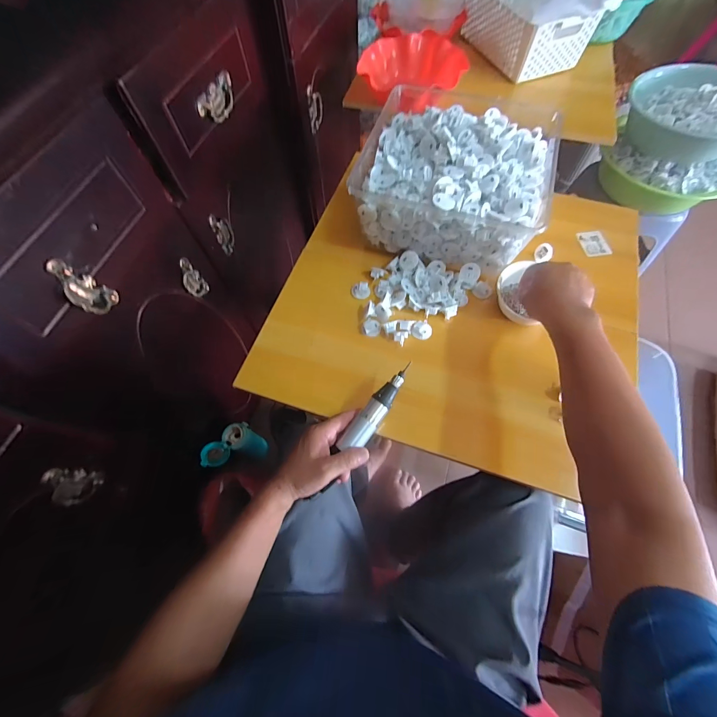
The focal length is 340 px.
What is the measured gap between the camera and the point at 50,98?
319 mm

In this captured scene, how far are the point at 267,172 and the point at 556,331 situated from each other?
620 mm

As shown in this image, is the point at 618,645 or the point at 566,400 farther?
the point at 566,400

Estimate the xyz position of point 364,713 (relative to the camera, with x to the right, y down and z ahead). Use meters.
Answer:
(0.005, 0.304, 0.288)

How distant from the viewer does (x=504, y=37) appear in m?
0.729

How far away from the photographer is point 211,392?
0.743 meters

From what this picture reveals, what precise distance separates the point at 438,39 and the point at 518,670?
1.115 m

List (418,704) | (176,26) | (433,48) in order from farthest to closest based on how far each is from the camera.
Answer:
1. (433,48)
2. (176,26)
3. (418,704)

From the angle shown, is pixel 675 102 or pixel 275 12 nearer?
pixel 275 12

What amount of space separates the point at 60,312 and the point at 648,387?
1098 millimetres

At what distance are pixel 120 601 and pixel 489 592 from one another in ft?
1.908

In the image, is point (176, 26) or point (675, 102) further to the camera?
point (675, 102)

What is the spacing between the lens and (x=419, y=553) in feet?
1.766

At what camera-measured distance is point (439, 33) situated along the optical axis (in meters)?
0.745

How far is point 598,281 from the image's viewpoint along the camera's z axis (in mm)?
607

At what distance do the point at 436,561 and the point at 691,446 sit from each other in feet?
2.966

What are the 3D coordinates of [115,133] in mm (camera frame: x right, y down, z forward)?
(-282, -261, 391)

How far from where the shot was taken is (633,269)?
59.5 cm

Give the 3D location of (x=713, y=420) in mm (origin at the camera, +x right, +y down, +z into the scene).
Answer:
(959, 167, 909)

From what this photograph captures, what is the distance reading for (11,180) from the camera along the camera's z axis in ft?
1.007

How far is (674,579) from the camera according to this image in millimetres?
254

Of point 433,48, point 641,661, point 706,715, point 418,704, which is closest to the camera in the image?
point 706,715

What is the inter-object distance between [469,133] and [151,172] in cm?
48.4
